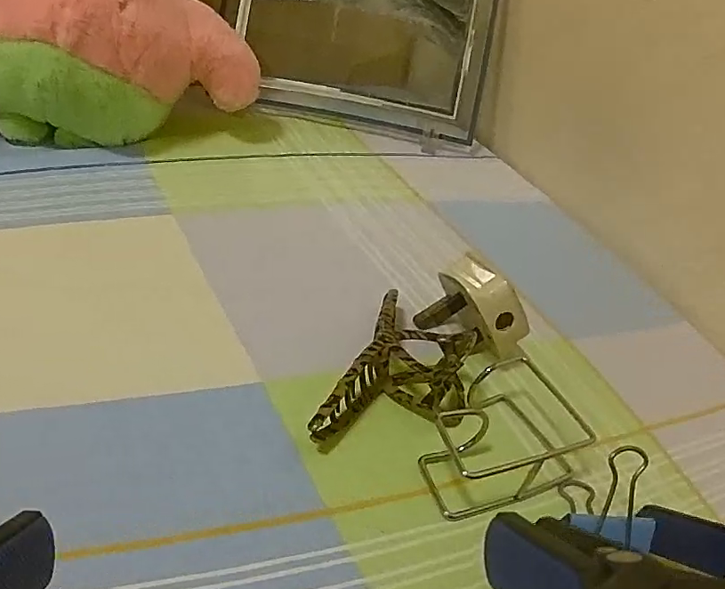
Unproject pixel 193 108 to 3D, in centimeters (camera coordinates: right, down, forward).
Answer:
(-12.8, -14.8, 49.6)

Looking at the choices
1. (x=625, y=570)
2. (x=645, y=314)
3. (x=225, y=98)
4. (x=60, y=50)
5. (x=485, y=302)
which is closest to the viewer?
(x=625, y=570)

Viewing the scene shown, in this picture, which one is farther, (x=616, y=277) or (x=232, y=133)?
(x=232, y=133)

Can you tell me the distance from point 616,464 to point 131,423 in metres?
0.211

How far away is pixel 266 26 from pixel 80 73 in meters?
0.177

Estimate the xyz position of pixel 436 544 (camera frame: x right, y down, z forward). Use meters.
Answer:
(0.028, 0.089, 0.227)

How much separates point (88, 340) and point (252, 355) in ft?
0.240

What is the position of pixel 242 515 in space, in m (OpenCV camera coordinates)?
(-0.041, 0.077, 0.220)

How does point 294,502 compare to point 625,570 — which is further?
point 294,502

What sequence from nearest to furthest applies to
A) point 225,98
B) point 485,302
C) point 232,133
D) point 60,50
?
point 485,302 → point 60,50 → point 225,98 → point 232,133

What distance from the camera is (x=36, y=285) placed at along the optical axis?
0.297 metres

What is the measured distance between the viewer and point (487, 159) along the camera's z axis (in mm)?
537

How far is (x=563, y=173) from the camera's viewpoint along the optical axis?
1.631 feet

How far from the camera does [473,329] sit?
0.945 ft

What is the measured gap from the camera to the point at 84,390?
251 millimetres

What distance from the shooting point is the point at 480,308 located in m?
0.294

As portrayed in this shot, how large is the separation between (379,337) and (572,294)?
16.5 cm

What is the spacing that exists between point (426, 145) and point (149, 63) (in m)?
0.229

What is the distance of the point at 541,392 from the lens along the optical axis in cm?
31.1

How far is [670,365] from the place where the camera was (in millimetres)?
356

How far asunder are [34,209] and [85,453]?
0.189 metres

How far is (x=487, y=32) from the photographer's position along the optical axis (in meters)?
0.501

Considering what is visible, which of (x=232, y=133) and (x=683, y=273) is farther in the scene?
(x=232, y=133)
